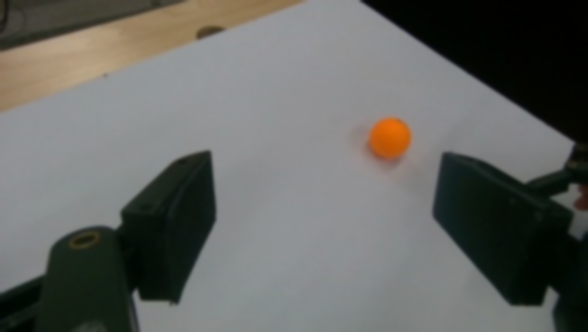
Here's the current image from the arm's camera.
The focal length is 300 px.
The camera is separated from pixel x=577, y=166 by 261 mm.
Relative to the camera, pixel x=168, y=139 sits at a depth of 270 mm.
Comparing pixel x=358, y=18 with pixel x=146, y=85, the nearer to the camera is pixel x=146, y=85.
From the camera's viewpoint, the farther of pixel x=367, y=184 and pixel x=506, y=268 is pixel x=367, y=184.
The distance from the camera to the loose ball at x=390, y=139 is 291 mm.
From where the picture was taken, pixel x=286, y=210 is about 256 mm away.
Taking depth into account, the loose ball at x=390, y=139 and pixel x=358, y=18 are 260 mm apart.
